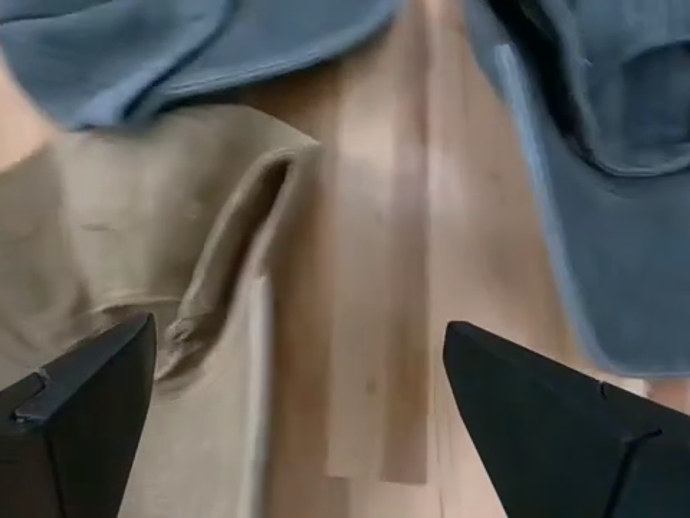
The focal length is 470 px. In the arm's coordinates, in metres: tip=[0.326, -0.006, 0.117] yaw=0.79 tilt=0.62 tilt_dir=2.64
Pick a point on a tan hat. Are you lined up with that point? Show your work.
Tan hat: pixel (124, 225)
Going straight down, the gripper lands at: (346, 361)
Error right in the picture ≈ -0.099 m
Error up in the picture ≈ 0.061 m
Picture right, in the arm's axes = (cos(yaw), sin(yaw)) = (cos(0.79), sin(0.79)) = (0.704, 0.710)
Picture up, in the arm's axes = (-sin(yaw), cos(yaw)) = (-0.710, 0.704)
Move = error right · picture right + error up · picture up = -0.099 · (0.704, 0.710) + 0.061 · (-0.710, 0.704) = (-0.113, -0.027) m
Goal = tip + move = (0.326, -0.006) + (-0.113, -0.027) = (0.213, -0.033) m
Distance to move = √((-0.113)² + (-0.027)²) = 0.116 m
Lined up (within 0.02 m)? 0.116 ≥ 0.02, so no
